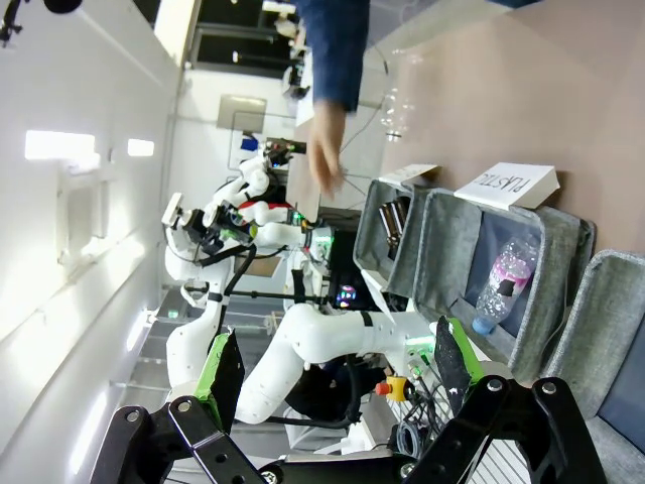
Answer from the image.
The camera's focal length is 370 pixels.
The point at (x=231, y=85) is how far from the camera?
555.6 cm
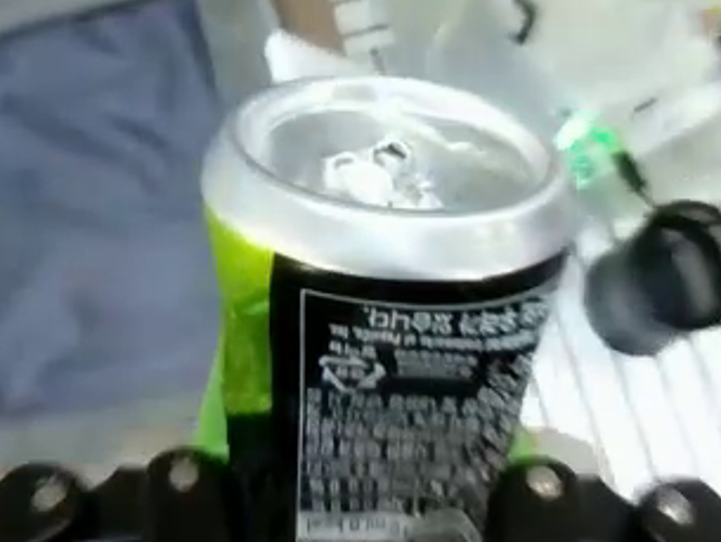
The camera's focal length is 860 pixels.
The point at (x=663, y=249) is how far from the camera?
51.1 cm
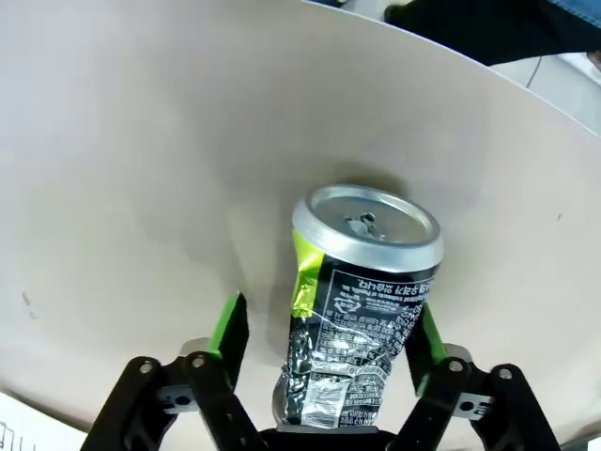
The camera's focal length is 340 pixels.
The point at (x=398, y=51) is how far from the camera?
10.4 cm
